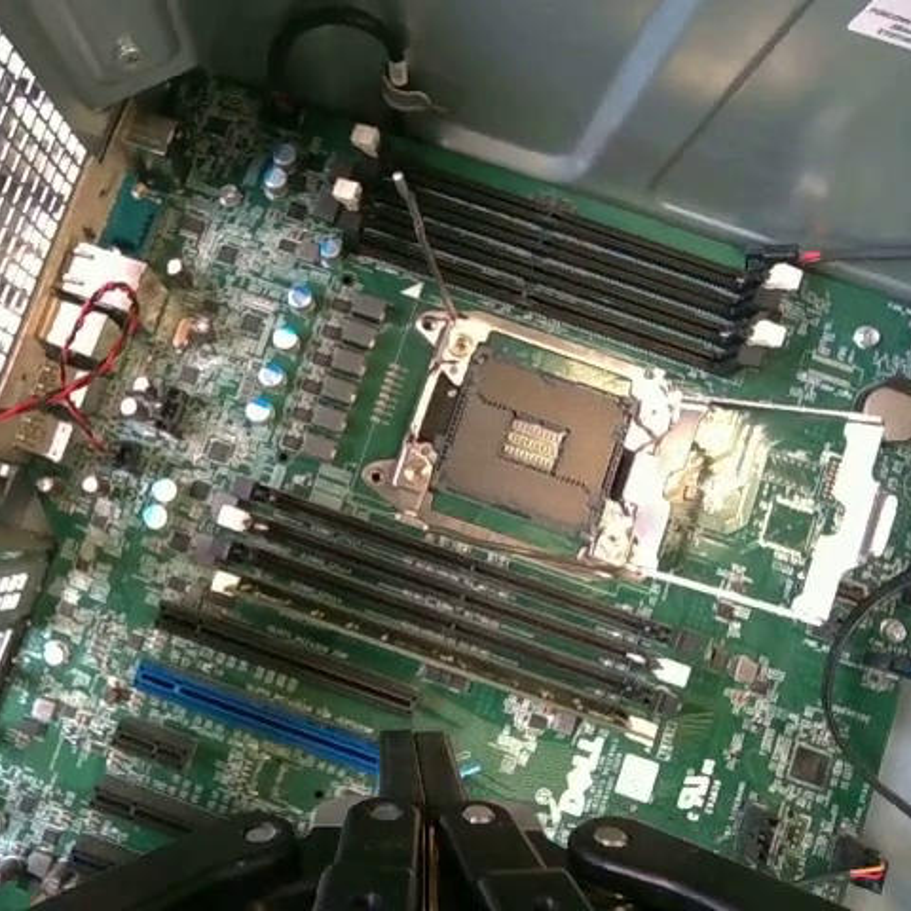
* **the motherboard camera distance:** 25.5 cm.
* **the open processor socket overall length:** 14.1 cm.
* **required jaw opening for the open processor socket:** 7.3 cm.
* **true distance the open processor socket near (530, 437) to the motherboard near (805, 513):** 9.8 cm.
